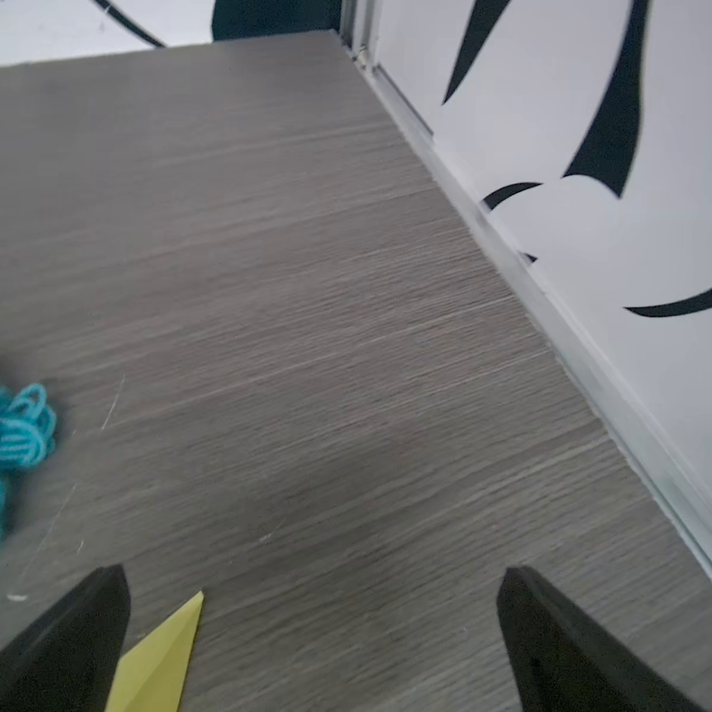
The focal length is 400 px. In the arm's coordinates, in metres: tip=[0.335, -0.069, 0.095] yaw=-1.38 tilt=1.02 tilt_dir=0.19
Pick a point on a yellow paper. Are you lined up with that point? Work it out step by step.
Yellow paper: at (154, 666)
Where the gripper would land if lowered straight down: (322, 604)
Gap right in the image ≈ -0.065 m
Gap up in the image ≈ -0.020 m
Image right, in the arm's axes = (cos(yaw), sin(yaw)) = (cos(-1.38), sin(-1.38)) = (0.190, -0.982)
Image up, in the arm's axes = (-sin(yaw), cos(yaw)) = (0.982, 0.190)
Move = gap right · image right + gap up · image up = -0.065 · (0.190, -0.982) + (-0.020) · (0.982, 0.190) = (-0.032, 0.060) m
New position = tip + move = (0.335, -0.069) + (-0.032, 0.060) = (0.303, -0.009) m
Distance to move = √((-0.032)² + 0.060²) = 0.068 m
Lined up (within 0.02 m)? 0.068 ≥ 0.02, so no
